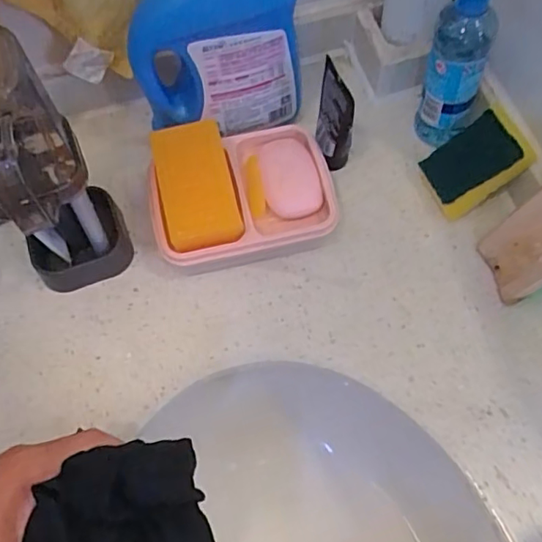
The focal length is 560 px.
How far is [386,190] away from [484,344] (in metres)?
0.16

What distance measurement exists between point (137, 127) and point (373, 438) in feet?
1.25

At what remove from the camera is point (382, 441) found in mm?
524

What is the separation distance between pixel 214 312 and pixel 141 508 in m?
0.18

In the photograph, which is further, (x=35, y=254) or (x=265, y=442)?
(x=265, y=442)

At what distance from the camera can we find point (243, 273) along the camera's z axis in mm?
489

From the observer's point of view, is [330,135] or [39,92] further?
[330,135]

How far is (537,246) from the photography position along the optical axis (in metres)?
0.43

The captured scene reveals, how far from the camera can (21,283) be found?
1.632 ft

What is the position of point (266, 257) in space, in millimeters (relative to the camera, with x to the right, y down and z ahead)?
(-4, -12, 493)

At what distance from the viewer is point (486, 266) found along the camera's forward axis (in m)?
0.49

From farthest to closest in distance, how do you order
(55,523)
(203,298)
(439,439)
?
(203,298)
(439,439)
(55,523)

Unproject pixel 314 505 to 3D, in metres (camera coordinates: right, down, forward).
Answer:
(0.042, 0.226, 0.539)

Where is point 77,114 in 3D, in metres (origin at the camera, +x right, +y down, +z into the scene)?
(-0.196, -0.158, 0.564)

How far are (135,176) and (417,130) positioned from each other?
10.86 inches

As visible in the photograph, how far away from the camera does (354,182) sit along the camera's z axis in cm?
53.0

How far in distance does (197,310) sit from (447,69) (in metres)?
0.29

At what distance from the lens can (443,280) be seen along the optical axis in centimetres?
48.5

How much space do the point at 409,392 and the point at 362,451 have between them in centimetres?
11.9

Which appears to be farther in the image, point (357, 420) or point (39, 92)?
point (357, 420)

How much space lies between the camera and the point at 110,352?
467mm

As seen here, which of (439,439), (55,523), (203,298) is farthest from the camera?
(203,298)

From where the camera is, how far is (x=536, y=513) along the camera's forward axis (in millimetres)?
401
